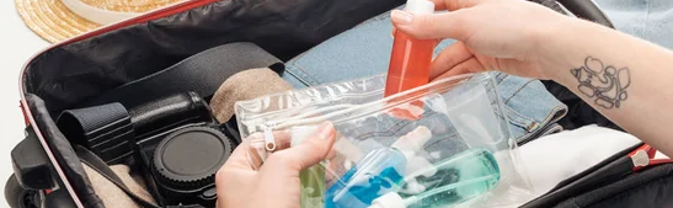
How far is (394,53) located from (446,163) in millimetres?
94

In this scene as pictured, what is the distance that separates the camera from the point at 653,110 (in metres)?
0.46

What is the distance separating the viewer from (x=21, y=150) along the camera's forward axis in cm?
53

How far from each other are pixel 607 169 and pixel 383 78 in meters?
0.19

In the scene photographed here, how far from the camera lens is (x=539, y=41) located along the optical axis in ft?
1.58

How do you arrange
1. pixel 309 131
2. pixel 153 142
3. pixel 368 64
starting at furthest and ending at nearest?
pixel 368 64, pixel 153 142, pixel 309 131

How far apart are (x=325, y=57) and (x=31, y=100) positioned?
1.06 ft

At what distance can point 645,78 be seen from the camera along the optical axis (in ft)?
1.50

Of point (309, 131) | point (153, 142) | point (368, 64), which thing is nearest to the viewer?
point (309, 131)

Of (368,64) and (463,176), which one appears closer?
(463,176)

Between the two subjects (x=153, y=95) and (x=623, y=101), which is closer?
(x=623, y=101)

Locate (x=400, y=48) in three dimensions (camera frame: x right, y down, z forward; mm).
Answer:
(49, -42, 514)

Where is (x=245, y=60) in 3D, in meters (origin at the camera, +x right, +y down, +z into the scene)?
(-0.09, -0.04, 0.70)

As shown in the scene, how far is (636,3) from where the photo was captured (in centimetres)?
86

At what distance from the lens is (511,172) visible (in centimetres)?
52

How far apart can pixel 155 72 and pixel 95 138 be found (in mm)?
123

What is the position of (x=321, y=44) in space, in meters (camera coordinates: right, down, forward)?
(-0.02, -0.07, 0.78)

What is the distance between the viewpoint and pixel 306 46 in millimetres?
795

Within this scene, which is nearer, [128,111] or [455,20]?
[455,20]

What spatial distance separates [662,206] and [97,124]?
0.46 meters

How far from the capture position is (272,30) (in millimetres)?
746

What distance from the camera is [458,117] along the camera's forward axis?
52 centimetres

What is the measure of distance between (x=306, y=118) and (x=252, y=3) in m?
0.25
